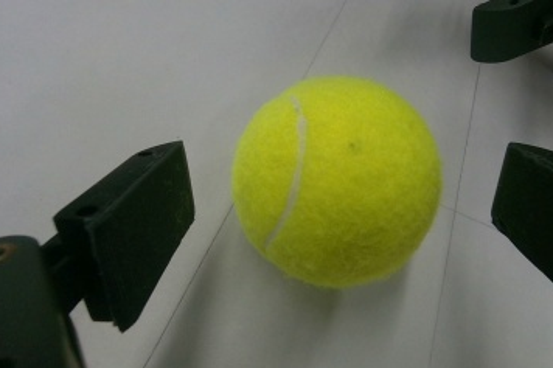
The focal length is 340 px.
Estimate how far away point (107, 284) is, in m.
0.062
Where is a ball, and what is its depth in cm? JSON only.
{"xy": [337, 180], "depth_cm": 7.9}
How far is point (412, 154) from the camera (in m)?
0.087
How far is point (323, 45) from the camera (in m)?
0.189
